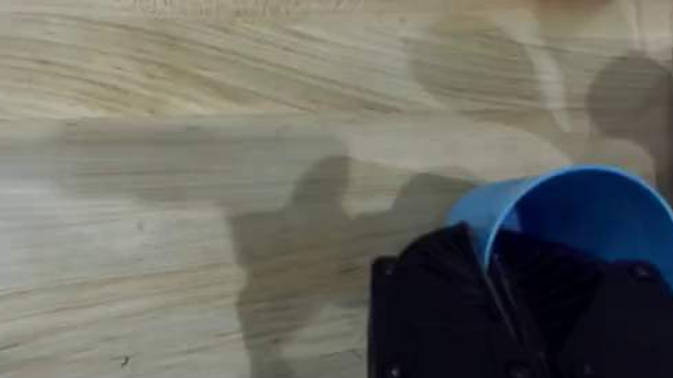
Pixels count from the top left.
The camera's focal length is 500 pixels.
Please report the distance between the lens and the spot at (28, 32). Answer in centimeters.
22.6
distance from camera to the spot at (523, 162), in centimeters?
29.9
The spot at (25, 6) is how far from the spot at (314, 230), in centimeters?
16.1
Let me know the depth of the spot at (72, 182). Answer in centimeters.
22.3
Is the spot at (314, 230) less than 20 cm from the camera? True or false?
False
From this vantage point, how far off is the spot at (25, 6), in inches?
8.9
